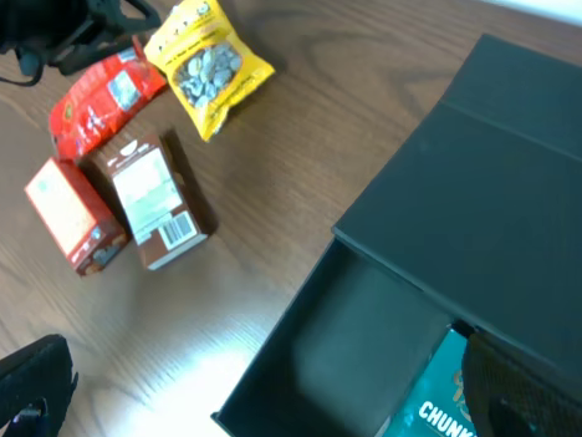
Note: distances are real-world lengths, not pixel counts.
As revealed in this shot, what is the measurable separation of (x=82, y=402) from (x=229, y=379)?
0.193m

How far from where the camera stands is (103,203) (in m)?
0.466

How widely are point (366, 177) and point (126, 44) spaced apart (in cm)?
26.0

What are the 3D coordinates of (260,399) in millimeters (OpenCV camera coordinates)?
(-29, 168, 375)

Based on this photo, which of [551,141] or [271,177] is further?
[271,177]

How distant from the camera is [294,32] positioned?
0.461 metres

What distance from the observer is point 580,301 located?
288 mm

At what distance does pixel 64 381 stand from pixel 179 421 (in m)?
0.373

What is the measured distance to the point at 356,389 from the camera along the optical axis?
36.9 centimetres

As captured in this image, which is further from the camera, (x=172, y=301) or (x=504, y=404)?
(x=172, y=301)

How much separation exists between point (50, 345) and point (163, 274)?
0.380 metres

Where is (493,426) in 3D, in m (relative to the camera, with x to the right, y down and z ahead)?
(0.041, 0.042, 0.085)

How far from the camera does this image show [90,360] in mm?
460

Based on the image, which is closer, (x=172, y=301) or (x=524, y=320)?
(x=524, y=320)

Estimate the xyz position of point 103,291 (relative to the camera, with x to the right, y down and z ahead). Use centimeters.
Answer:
(-22.7, 8.9, 47.2)

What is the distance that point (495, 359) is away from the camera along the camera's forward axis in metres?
0.084

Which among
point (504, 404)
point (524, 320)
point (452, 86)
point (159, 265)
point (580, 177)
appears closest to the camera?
point (504, 404)

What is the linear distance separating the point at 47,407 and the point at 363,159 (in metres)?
0.363

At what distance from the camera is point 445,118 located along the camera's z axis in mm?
384

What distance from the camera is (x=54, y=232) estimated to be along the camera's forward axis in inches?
18.03

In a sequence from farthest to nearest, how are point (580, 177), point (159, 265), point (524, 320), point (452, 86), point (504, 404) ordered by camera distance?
point (159, 265), point (452, 86), point (580, 177), point (524, 320), point (504, 404)

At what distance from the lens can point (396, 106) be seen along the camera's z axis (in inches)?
16.20

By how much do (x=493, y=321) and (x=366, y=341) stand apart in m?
0.123
